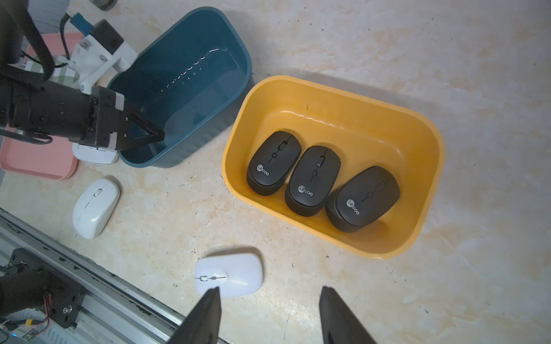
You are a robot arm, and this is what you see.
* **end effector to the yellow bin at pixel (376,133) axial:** 20.8 cm.
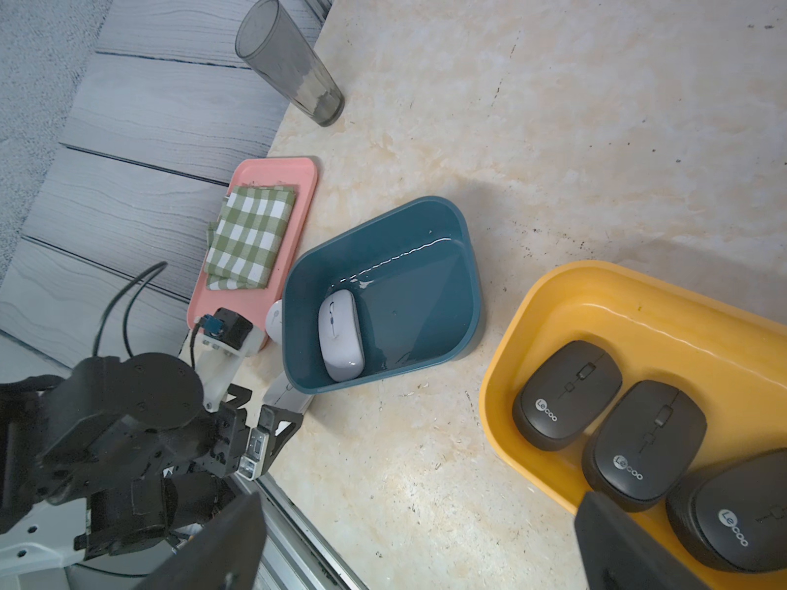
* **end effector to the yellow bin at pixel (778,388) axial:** 12.8 cm.
